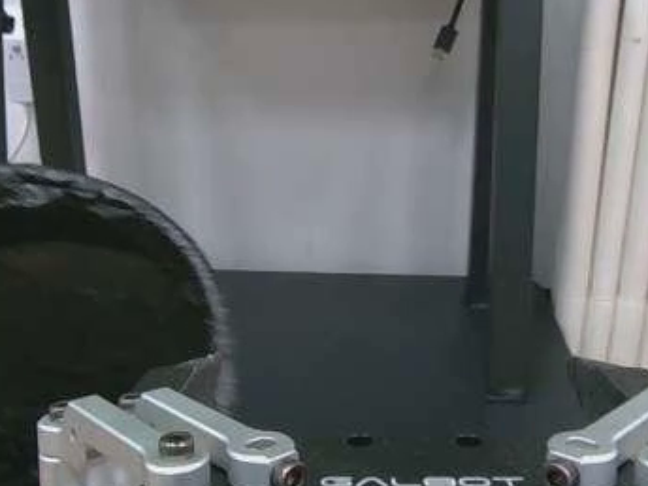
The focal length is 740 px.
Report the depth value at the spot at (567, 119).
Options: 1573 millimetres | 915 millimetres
915 millimetres
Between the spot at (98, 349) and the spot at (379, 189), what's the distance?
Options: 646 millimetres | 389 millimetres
646 millimetres
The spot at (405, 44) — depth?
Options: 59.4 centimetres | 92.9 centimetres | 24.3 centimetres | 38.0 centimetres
92.9 centimetres
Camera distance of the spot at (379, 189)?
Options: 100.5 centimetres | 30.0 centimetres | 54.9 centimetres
100.5 centimetres
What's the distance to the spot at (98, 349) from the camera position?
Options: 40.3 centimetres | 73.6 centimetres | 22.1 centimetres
40.3 centimetres
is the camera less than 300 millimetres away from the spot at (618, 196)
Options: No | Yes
No
